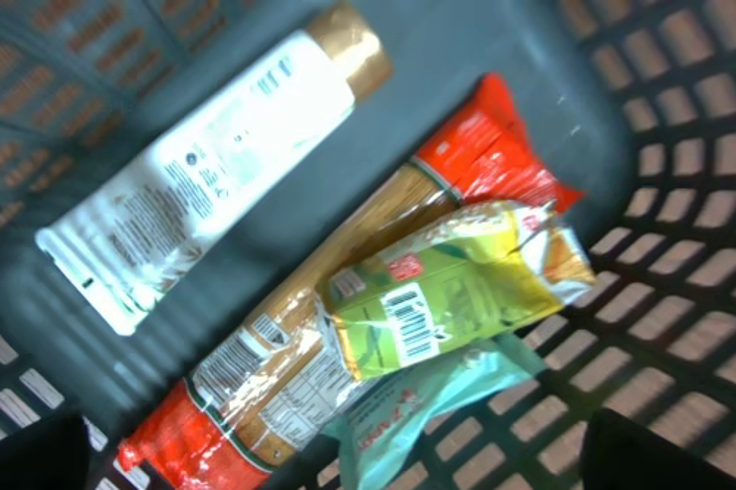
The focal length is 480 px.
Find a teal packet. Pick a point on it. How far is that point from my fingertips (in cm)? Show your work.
Where the fingertips would meet: at (322, 435), depth ~ 9.5 cm
Teal packet: at (421, 392), depth ~ 24.9 cm
Ahead = object depth - fingertip depth = 24.9 - 9.5 = 15.4 cm
Right of the fingertips ~ 5.0 cm
Down from the fingertips ~ 3.2 cm
Straight-line distance = sqrt(ahead**2 + right**2 + down**2) = sqrt(15.4**2 + 5.0**2 + 3.2**2) = 16.5 cm
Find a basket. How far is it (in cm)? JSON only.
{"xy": [19, 90], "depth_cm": 18.2}
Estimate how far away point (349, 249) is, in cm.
26.9
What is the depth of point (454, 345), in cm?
22.9
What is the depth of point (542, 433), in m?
0.22
